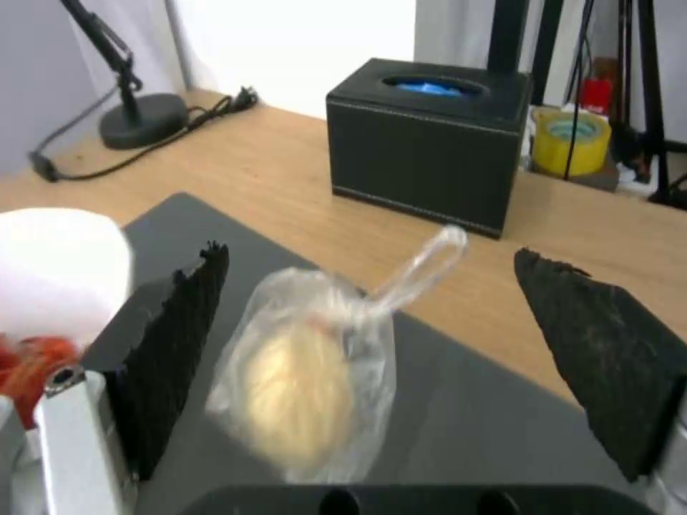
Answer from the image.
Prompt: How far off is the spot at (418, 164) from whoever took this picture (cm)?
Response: 35.9

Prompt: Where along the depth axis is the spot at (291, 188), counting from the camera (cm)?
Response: 45.8

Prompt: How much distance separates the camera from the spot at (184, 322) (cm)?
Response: 9.3

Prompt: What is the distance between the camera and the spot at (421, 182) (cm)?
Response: 36.8

